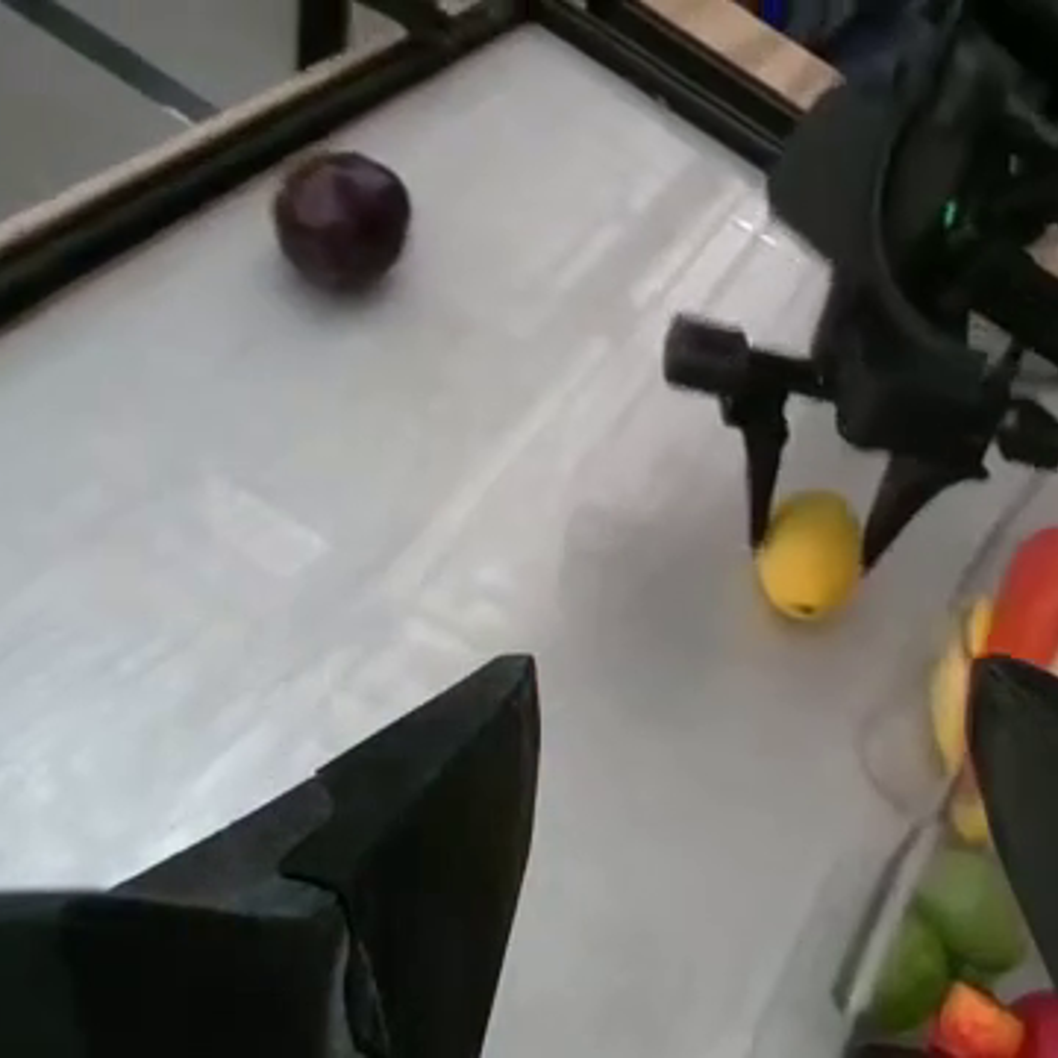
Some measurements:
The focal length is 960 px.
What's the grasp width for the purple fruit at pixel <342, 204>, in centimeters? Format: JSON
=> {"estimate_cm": 6.1}
